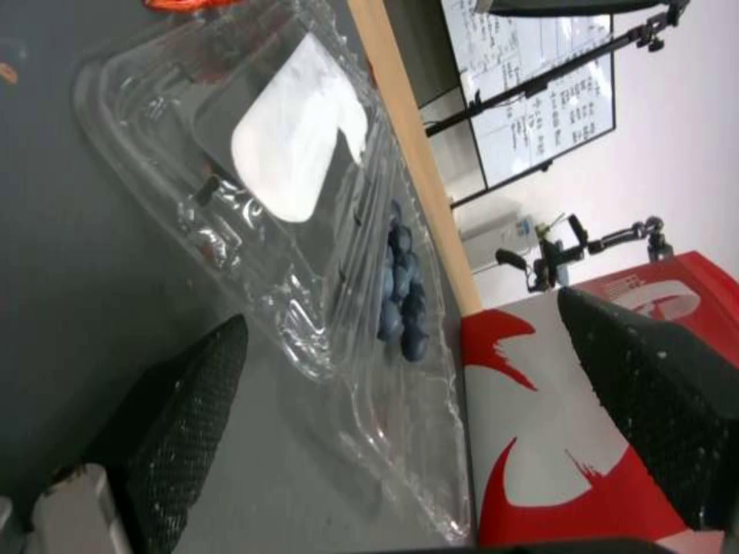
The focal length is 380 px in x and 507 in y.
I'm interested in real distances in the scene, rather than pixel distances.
The estimated distance from point (238, 460) to point (479, 124) is two hundred fifty-four centimetres.
Point (525, 502) has a depth from the camera of thirty-six centimetres.
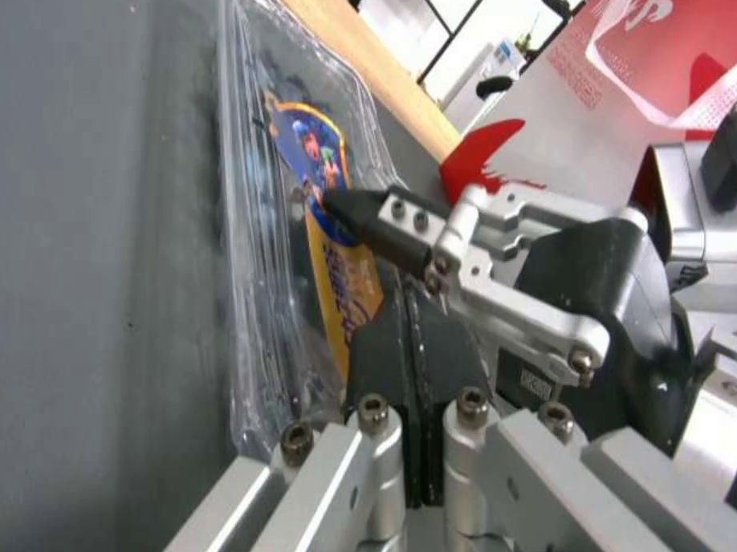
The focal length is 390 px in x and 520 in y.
The estimated distance from point (119, 316) to point (192, 298) is two centimetres.
Point (119, 316) has a depth from the camera of ten centimetres.
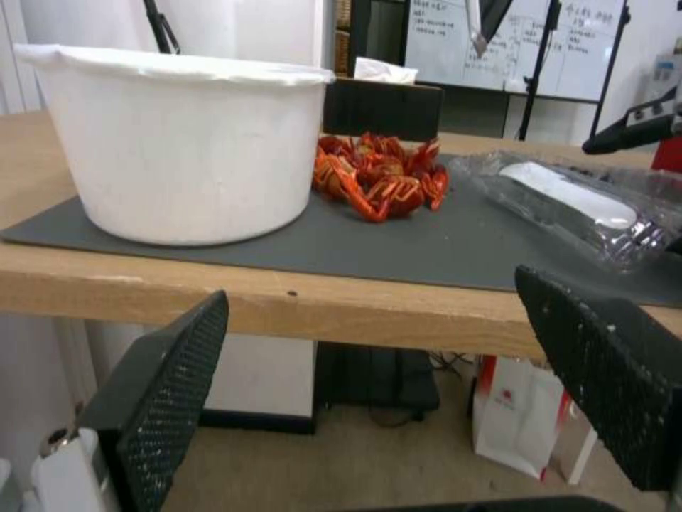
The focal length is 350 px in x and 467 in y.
The estimated distance from point (363, 23) to point (369, 385) is eighty-six centimetres.
Point (369, 385) has a depth from the camera of one hundred twenty-two centimetres.
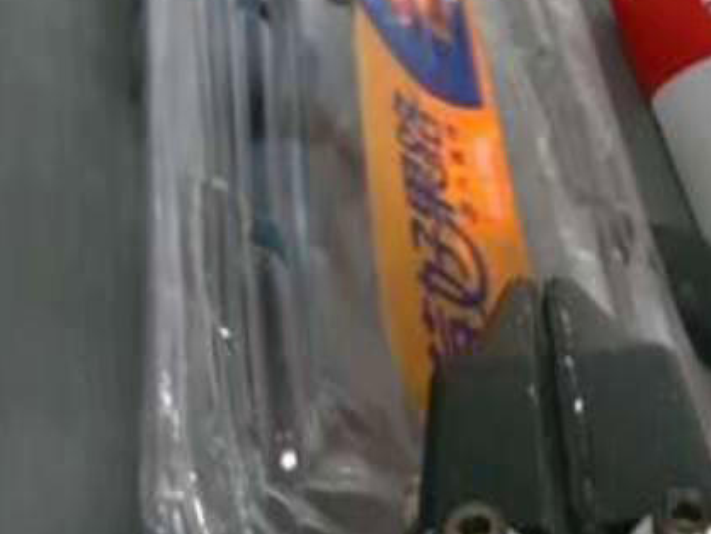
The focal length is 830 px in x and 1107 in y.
The estimated distance from point (665, 446) to point (555, 318) is three centimetres.
Point (555, 318) has a depth from the camera of fourteen centimetres.
